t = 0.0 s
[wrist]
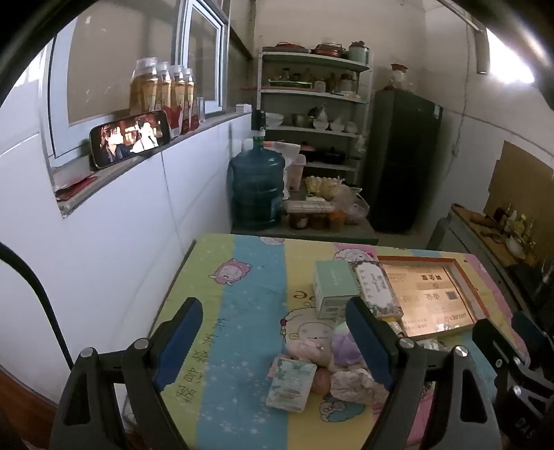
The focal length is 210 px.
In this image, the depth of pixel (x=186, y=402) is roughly 22.8 cm.
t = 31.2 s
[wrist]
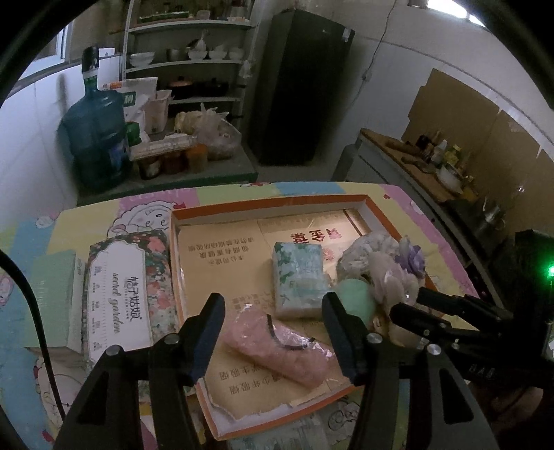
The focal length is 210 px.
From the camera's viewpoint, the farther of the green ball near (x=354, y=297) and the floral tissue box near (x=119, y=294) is the green ball.
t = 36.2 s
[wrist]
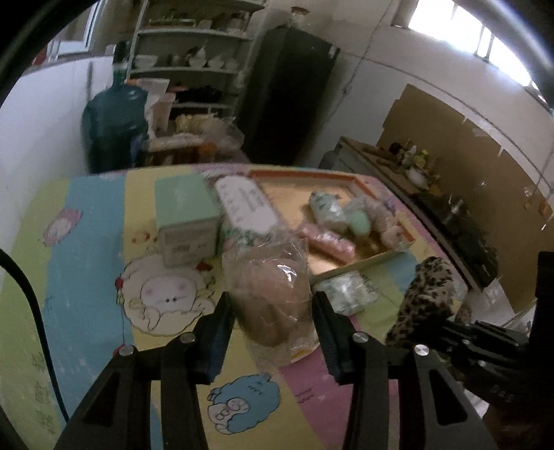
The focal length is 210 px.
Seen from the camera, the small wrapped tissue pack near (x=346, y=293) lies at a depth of 24.6 cm.
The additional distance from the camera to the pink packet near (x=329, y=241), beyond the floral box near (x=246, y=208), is 6.5 cm.
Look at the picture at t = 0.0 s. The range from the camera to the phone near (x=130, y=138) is 25.5 cm.
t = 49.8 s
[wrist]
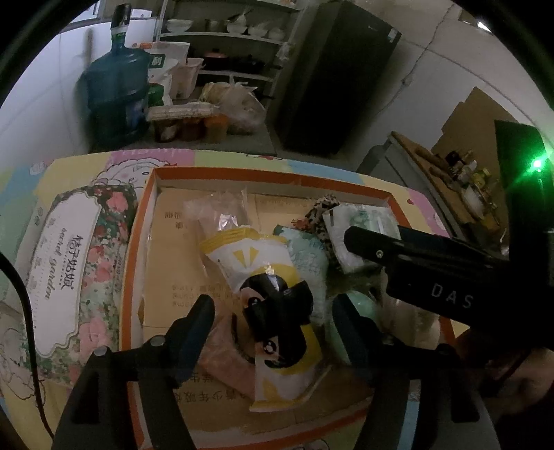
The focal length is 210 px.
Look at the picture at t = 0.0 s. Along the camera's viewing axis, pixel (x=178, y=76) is 33.1 cm out.
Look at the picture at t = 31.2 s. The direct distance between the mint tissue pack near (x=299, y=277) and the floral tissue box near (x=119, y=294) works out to 15.5 cm.
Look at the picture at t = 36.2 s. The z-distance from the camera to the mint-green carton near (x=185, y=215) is 19.8 cm.
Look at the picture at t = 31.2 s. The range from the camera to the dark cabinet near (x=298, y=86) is 135.0 cm.
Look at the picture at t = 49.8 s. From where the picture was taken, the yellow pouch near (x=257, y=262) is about 11.2 cm away.
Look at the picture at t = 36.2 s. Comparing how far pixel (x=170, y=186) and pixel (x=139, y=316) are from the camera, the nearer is pixel (x=139, y=316).
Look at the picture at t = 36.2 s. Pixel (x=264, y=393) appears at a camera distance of 16.6 cm.
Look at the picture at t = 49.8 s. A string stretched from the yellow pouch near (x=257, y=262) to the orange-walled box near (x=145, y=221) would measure 11.0 cm.
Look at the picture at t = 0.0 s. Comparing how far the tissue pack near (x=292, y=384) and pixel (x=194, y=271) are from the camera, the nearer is the tissue pack near (x=292, y=384).
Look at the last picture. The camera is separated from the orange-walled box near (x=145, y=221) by 15.3 cm.
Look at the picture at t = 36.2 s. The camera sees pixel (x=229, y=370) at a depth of 17.3 cm.
